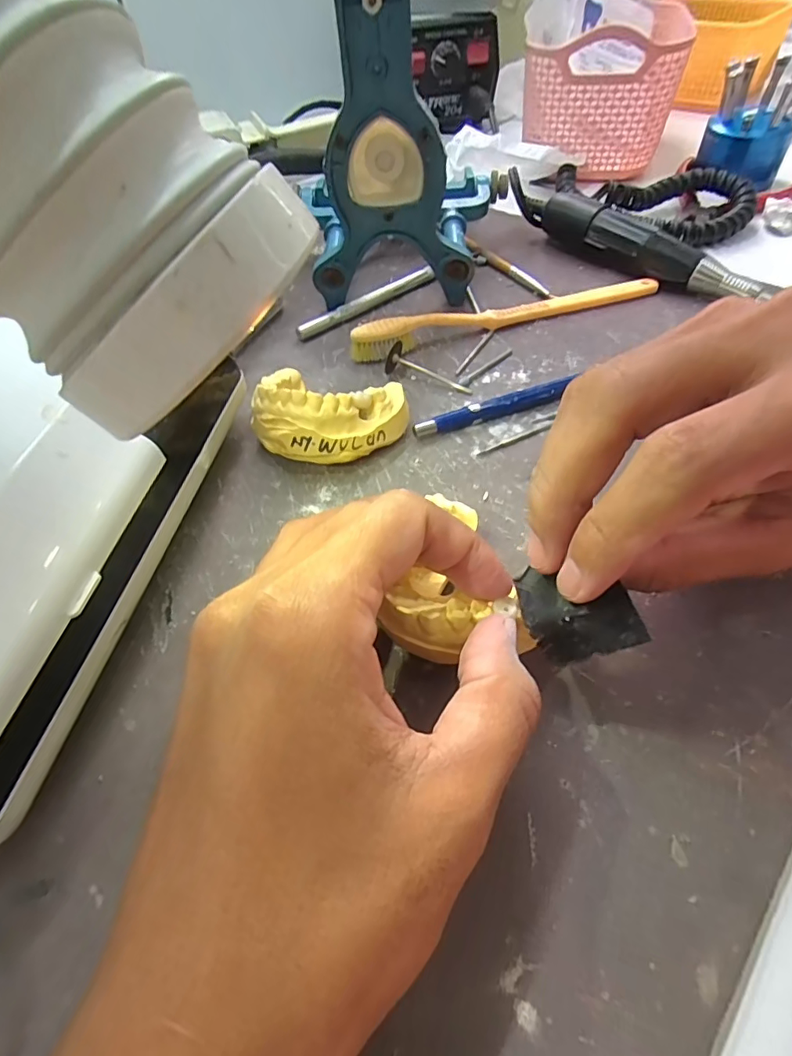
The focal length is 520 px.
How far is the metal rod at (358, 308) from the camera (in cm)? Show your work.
Edge pixels: (297, 336), (433, 272)
Real size ≈ 9.1 cm
Apparent size = sqrt((433 - 297)^2 + (336 - 272)^2) = 150 px
Distance from the camera = focal length * real size / apparent size = 520 * 9.1 / 150 = 31.5 cm
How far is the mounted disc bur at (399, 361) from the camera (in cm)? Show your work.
Edge pixels: (396, 341), (472, 394)
Real size ≈ 4.8 cm
Apparent size = sqrt((472 - 396)^2 + (394 - 341)^2) = 93 px
Distance from the camera = focal length * real size / apparent size = 520 * 4.8 / 93 = 26.8 cm
